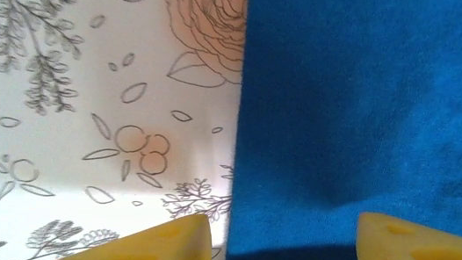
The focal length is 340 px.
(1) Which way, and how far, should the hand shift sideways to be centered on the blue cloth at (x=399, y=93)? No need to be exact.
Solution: 32 millimeters to the right
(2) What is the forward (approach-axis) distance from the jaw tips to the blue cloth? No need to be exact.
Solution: around 18 millimeters
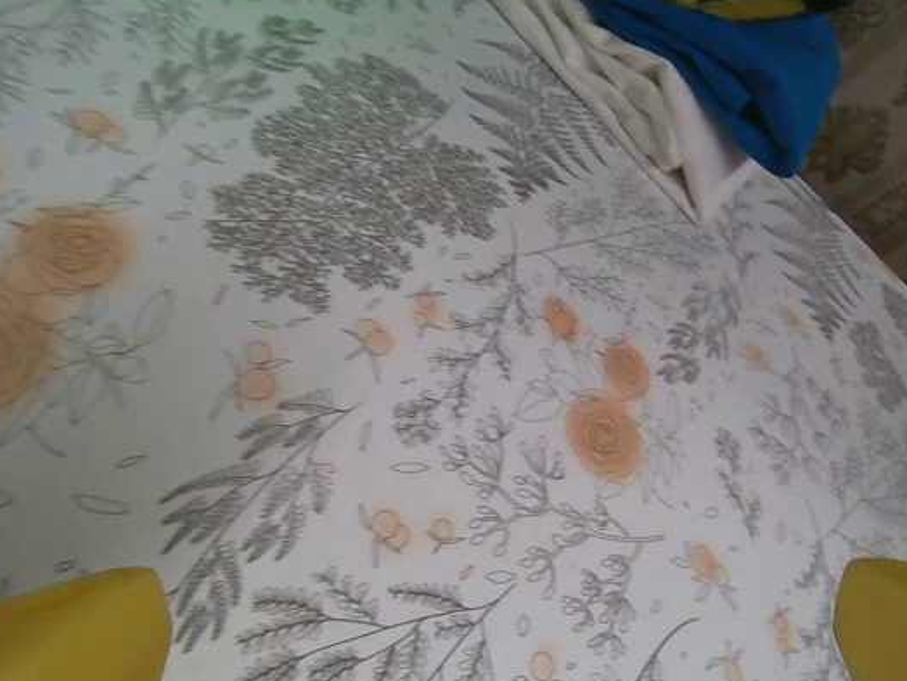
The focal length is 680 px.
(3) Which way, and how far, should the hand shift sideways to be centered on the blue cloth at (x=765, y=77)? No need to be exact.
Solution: 138 millimeters to the right
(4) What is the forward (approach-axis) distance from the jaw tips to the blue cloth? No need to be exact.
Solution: around 296 millimeters
